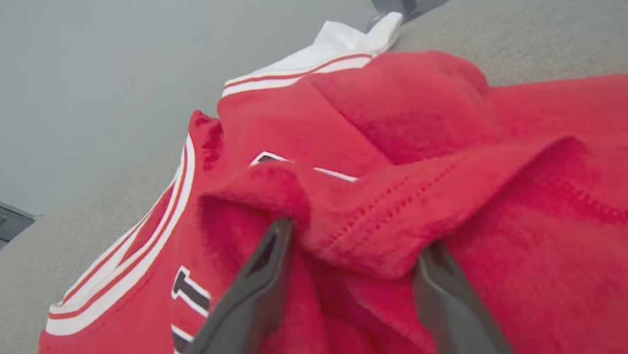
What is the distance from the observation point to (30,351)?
0.26 metres

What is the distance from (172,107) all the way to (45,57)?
185 millimetres

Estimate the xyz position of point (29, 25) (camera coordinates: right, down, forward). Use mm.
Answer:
(-391, -209, 497)

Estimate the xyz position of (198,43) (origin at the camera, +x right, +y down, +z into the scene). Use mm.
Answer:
(-166, -193, 516)

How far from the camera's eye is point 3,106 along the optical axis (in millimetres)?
619

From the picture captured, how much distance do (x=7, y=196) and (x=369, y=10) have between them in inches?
34.78

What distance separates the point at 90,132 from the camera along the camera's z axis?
668 millimetres

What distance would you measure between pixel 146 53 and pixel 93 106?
16.6 centimetres

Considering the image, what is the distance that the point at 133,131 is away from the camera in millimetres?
666

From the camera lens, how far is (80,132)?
26.29 inches

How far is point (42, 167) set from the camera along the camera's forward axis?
75.0 centimetres

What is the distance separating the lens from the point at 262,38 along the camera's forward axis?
50.6cm

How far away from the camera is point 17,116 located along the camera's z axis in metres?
0.64

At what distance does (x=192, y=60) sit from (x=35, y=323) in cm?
38.6

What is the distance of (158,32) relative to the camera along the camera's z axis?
503 millimetres

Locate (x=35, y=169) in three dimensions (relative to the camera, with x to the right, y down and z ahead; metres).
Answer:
(-0.568, -0.016, 0.754)

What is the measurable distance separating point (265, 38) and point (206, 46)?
0.09 metres
